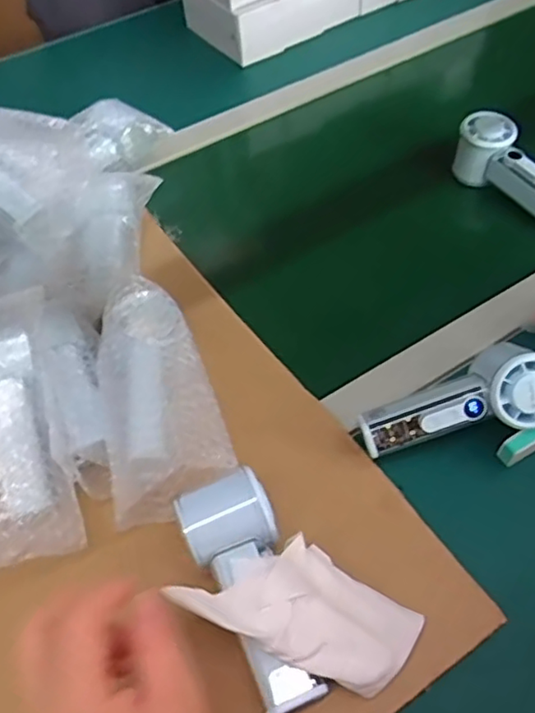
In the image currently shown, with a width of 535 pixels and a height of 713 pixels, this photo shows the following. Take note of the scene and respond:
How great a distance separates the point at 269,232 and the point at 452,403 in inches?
28.61

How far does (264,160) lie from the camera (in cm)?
102.2

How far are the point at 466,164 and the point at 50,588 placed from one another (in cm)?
56.8

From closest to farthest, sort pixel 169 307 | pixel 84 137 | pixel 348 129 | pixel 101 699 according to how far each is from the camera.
1. pixel 101 699
2. pixel 169 307
3. pixel 84 137
4. pixel 348 129

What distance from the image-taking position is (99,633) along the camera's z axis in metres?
0.298

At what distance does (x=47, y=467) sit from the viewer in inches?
17.28

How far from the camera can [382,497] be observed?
0.458 meters

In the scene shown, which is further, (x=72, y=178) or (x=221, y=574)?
(x=72, y=178)

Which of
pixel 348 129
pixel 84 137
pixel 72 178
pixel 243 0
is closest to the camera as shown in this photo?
pixel 72 178

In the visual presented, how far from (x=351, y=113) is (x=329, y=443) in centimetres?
59.4

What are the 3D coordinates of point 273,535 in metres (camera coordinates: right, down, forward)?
(0.004, 0.118, 0.411)

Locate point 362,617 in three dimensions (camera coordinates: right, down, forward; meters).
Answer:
(0.059, 0.162, 0.384)

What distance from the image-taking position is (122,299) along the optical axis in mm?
514

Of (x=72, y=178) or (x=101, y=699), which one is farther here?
(x=72, y=178)

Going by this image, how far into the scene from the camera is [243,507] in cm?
41.0

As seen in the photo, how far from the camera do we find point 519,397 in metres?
0.454

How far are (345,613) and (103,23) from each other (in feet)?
3.274

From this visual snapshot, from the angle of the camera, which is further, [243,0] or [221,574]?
[243,0]

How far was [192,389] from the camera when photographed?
46.5 cm

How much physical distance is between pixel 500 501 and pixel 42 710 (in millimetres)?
339

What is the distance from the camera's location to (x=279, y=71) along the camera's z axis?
95.4 centimetres

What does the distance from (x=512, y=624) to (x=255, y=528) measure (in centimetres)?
18.0

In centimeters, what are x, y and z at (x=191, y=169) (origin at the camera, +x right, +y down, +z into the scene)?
(-12.8, -31.6, 108.1)
